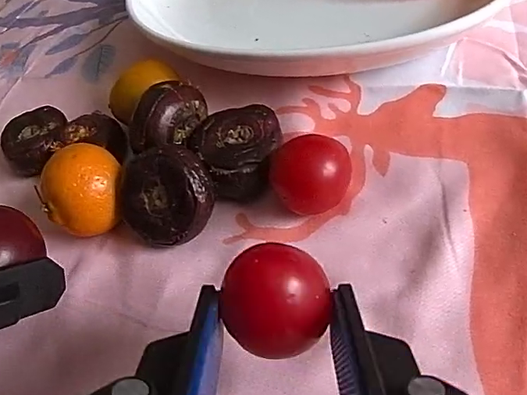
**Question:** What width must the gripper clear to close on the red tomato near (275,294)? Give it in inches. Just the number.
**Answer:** 1.0

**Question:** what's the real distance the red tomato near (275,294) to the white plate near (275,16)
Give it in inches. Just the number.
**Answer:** 8.4

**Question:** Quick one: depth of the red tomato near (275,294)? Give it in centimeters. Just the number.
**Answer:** 10.7

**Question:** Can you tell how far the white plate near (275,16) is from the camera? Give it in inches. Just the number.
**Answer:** 11.0

